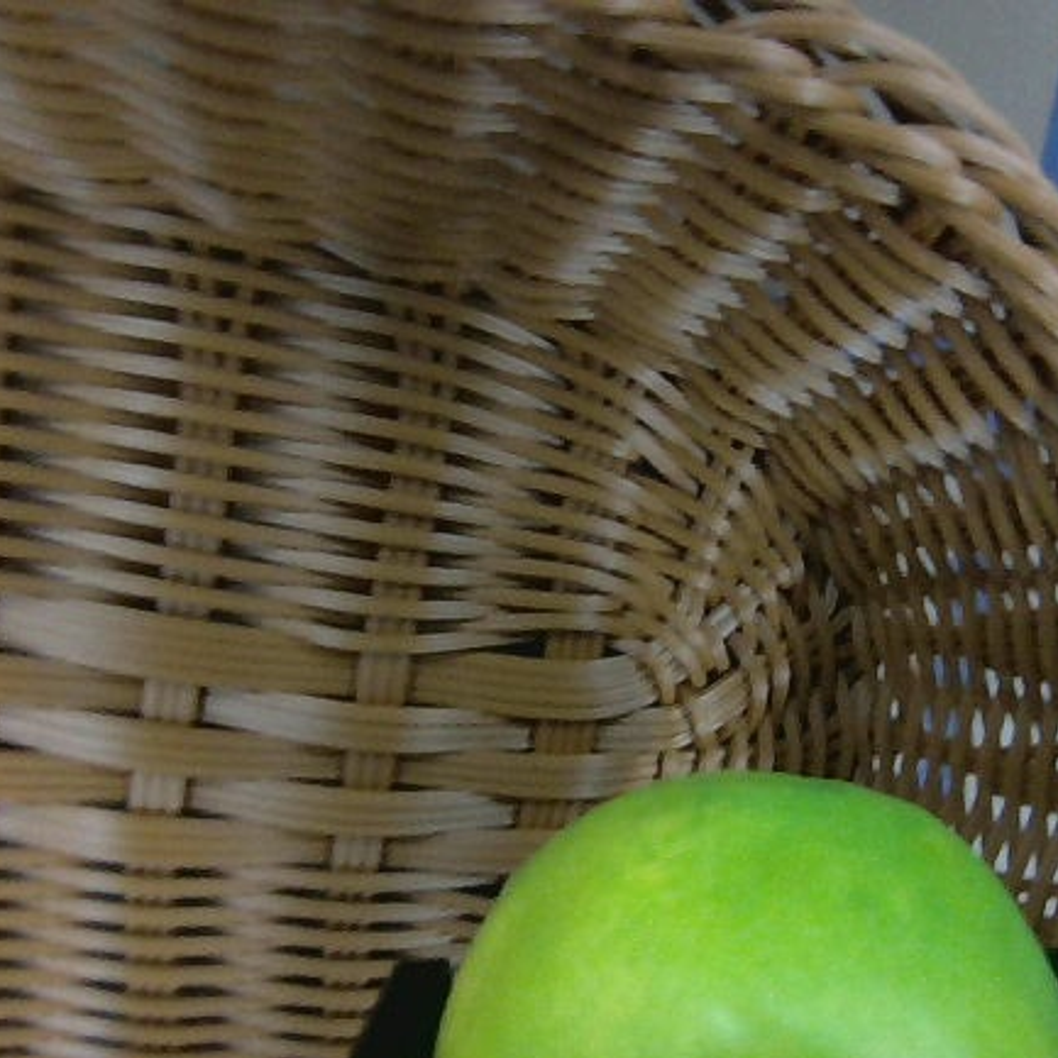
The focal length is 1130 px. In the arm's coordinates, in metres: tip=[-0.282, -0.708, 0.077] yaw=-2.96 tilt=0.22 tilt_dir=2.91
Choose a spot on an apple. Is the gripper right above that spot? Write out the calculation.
Apple: at (746, 971)
Spot straight below the gripper: (743, 1003)
Error right in the picture ≈ -0.005 m
Error up in the picture ≈ 0.016 m
Picture right, in the arm's axes = (cos(yaw), sin(yaw)) = (cos(-2.96), sin(-2.96)) = (-0.984, -0.181)
Picture up, in the arm's axes = (-sin(yaw), cos(yaw)) = (0.181, -0.984)
Move = error right * picture right + error up * picture up = -0.005 * (-0.984, -0.181) + 0.016 * (0.181, -0.984) = (0.008, -0.015) m
Goal = tip + move = (-0.282, -0.708) + (0.008, -0.015) = (-0.274, -0.723) m
Length of the move = sqrt(0.008^2 + (-0.015)^2) = 0.017 m
Lined up (within 0.02 m)? 0.017 < 0.02, so yes
